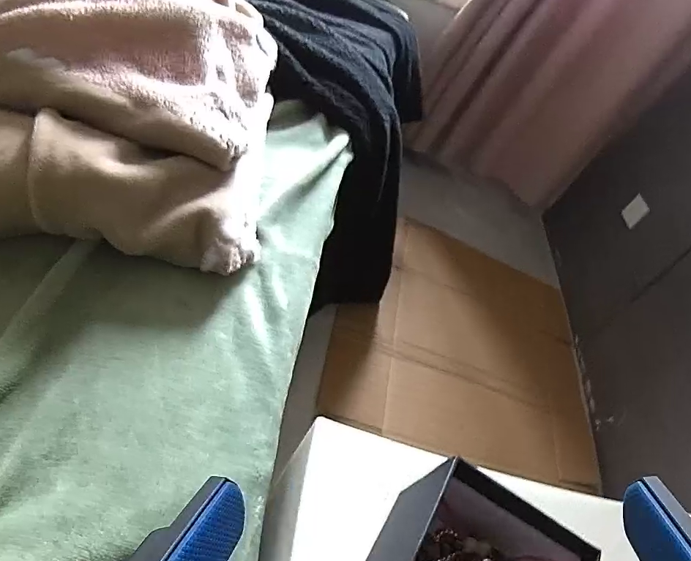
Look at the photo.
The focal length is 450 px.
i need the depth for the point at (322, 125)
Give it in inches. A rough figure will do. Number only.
19

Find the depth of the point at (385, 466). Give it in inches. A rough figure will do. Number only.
9

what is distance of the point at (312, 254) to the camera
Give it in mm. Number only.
356

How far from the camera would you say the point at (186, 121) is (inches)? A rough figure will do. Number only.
10

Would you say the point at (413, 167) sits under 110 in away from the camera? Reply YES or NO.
YES

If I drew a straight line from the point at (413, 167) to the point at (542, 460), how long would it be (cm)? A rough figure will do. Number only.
102

